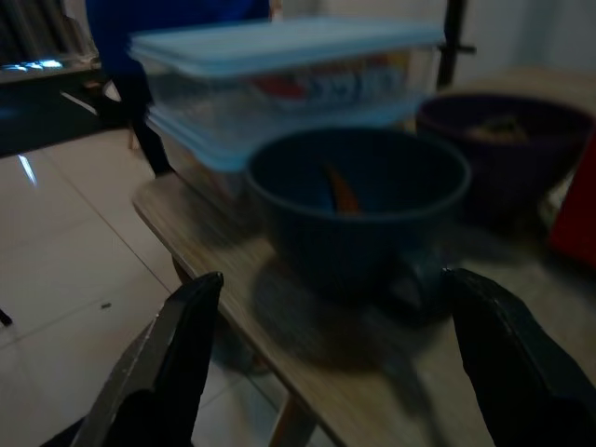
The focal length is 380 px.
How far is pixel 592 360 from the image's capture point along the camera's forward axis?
0.161 metres

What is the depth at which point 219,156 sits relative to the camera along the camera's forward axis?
0.762 feet

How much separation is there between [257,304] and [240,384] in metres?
0.839

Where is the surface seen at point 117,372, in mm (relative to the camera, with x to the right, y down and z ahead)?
(-33, 28, 69)

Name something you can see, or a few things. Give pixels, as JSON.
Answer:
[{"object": "bowl", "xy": [358, 209]}]

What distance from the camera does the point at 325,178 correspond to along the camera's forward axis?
0.761 feet

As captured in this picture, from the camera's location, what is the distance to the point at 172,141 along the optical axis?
0.296 metres

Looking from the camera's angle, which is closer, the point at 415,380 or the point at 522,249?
the point at 415,380

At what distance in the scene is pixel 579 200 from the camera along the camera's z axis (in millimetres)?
192

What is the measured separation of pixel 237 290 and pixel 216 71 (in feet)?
0.392

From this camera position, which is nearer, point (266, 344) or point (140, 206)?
point (266, 344)

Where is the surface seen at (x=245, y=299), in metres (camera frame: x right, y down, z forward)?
(-0.027, 0.042, 0.199)

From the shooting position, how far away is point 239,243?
24.2 centimetres

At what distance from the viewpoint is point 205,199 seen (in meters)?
0.293

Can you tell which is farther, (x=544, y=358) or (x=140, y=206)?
(x=140, y=206)

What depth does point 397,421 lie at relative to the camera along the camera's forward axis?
0.140m

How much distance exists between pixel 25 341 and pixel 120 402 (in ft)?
4.281

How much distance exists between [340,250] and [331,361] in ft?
0.177
